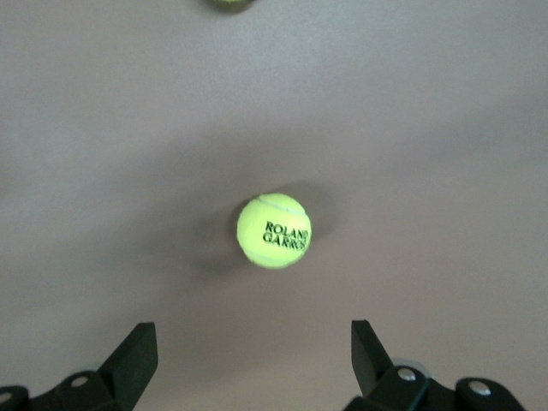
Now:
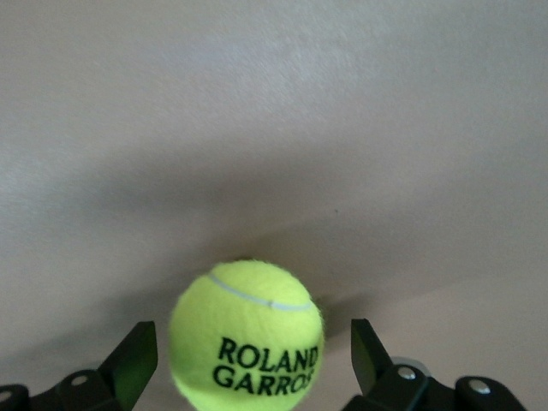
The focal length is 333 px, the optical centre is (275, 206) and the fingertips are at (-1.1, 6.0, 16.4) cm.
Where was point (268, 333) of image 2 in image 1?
[286, 220]
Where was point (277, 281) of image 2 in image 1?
[290, 200]
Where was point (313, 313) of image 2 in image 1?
[306, 217]
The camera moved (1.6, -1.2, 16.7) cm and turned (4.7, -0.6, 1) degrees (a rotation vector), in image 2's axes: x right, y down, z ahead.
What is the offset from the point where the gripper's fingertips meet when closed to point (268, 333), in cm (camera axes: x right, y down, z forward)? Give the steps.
Same point in image 1: (286, 220)
Lens distortion: small
Corrected for the turn = (286, 220) rotated by (-4.7, 0.6, -1) degrees = (290, 247)
Disparity in y = 247 - 333 = -86 px
Pixels from centre = 247 - 206 = 41 px
Depth = (focal length * move down - pixels from centre * move ahead) / disparity = (333 * (-1.2) - 41 * 16.7) / (-86) = (-399.6 - 684.7) / (-86) = -1084.3 / (-86) = 12.6 cm
Right of the camera = (x - centre x) * depth / focal length = (268 - 275) * 12.6 / 333 = -0.3 cm
Down from the camera = (y - centre y) * depth / focal length = (333 - 206) * 12.6 / 333 = 4.8 cm
Offset = (right, down, depth) - fingertips = (-0.3, 4.8, 12.6) - (-1.1, 6.0, 16.4) = (0.8, -1.2, -3.8) cm
Between the fingers? maybe
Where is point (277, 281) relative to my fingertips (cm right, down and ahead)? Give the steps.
Same point in image 1: (290, 200)
Lens distortion: small
Corrected for the turn = (290, 200) rotated by (-4.7, 0.6, -1) degrees = (294, 227)
Disparity in y = 227 - 281 = -54 px
Pixels from centre = 227 - 206 = 21 px
Depth = (focal length * move down - pixels from centre * move ahead) / disparity = (333 * (-1.2) - 21 * 16.7) / (-54) = (-399.6 - 350.7) / (-54) = -750.3 / (-54) = 13.9 cm
Right of the camera = (x - centre x) * depth / focal length = (277 - 275) * 13.9 / 333 = 0.1 cm
Down from the camera = (y - centre y) * depth / focal length = (281 - 206) * 13.9 / 333 = 3.1 cm
Offset = (right, down, depth) - fingertips = (0.1, 3.1, 13.9) - (-1.1, 6.0, 16.4) = (1.2, -2.9, -2.5) cm
Between the fingers? no
